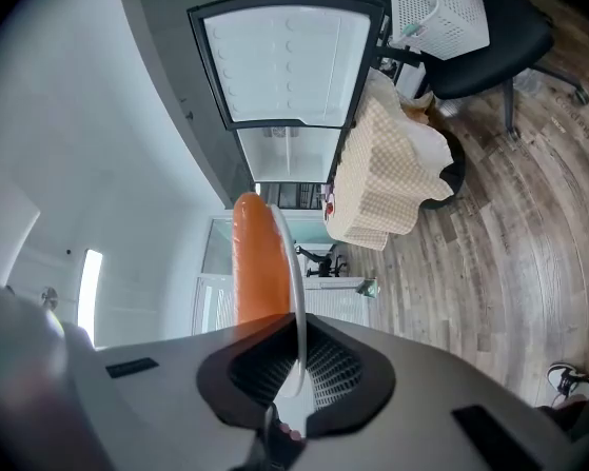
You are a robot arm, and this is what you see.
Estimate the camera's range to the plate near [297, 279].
10.0 cm
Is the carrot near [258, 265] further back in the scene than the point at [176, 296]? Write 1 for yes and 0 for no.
0
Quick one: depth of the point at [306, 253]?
309.3 cm
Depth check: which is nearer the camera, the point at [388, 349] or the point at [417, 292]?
the point at [388, 349]
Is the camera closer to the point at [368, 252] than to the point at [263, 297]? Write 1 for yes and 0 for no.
0
